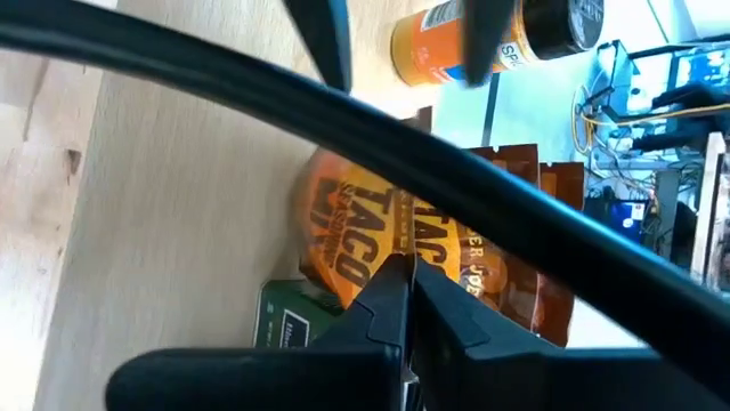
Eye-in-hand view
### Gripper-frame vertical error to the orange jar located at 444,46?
up by 68 millimeters

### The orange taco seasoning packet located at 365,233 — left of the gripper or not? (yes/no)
yes

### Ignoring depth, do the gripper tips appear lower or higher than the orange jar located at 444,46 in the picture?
lower

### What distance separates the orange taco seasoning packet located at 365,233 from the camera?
122 millimeters

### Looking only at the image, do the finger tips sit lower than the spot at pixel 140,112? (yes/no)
yes

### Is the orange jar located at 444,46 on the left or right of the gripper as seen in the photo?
right

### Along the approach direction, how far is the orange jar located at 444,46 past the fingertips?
136 millimeters

